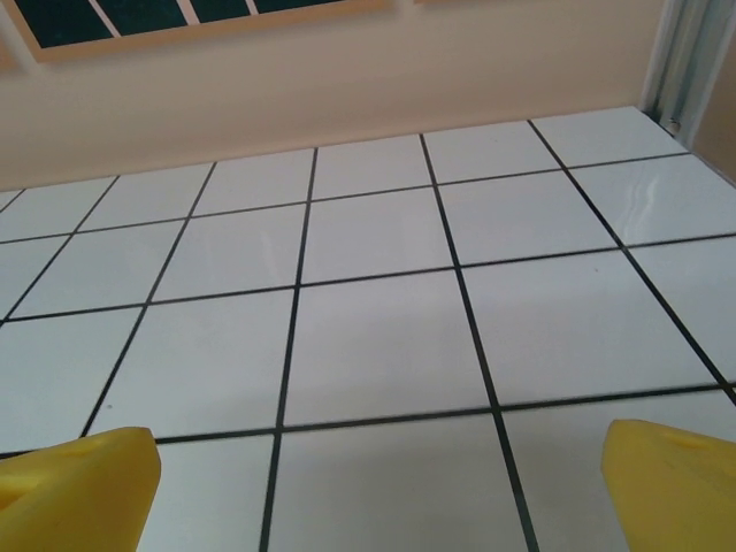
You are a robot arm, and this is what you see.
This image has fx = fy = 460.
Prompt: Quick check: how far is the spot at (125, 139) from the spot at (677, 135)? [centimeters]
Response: 52.8 centimetres

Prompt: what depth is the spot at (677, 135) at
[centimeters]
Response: 40.6 centimetres

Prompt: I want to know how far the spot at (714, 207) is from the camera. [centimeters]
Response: 29.1 centimetres

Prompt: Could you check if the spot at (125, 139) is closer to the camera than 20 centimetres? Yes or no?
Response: no

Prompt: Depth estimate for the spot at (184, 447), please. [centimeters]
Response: 21.0 centimetres

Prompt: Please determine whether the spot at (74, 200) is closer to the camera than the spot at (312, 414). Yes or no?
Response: no

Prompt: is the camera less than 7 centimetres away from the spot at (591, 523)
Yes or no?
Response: no

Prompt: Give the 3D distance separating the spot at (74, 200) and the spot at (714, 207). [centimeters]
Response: 51.5 centimetres

